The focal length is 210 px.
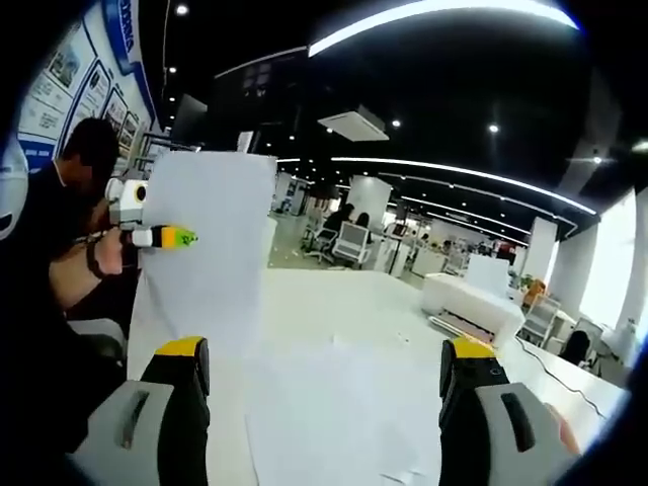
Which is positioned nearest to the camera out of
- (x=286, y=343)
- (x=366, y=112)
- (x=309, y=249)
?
(x=286, y=343)

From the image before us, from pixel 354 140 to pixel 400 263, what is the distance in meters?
2.62

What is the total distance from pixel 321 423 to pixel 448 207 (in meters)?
6.31

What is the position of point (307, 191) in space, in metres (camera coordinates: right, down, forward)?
(-0.442, -1.398, 5.390)

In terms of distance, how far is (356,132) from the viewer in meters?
3.27

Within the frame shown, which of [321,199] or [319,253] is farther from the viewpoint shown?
[321,199]

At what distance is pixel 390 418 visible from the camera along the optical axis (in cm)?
23.5

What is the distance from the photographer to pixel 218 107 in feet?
2.60

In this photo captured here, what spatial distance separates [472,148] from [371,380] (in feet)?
12.91

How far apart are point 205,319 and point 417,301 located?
2.749 feet

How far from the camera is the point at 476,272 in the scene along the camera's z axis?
803 mm

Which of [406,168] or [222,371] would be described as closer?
[222,371]

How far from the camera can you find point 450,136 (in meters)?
2.73

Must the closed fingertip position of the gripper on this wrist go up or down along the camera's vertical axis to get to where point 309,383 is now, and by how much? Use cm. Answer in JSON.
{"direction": "down", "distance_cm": 16.4}

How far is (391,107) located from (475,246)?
4215 mm

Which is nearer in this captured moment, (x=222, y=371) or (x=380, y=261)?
(x=222, y=371)

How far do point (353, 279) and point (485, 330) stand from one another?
1.975ft

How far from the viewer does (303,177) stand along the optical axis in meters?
5.56

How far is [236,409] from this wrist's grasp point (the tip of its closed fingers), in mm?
210

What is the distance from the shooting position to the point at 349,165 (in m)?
5.44

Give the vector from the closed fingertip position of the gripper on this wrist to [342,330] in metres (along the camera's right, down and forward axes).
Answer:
(0.033, 0.149, 0.356)

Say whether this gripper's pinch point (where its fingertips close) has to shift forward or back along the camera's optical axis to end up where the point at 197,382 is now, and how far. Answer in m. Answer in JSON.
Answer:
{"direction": "back", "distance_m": 0.064}

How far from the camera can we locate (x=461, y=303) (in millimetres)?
627

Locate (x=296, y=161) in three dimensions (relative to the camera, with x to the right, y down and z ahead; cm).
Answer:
(-76.9, -230.4, 547.0)

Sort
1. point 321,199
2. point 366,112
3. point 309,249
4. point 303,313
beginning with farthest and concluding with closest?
point 321,199 > point 309,249 > point 366,112 > point 303,313

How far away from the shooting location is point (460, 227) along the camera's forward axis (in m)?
4.96

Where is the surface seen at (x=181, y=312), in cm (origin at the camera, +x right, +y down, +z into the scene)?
(-20.7, 9.7, 24.8)
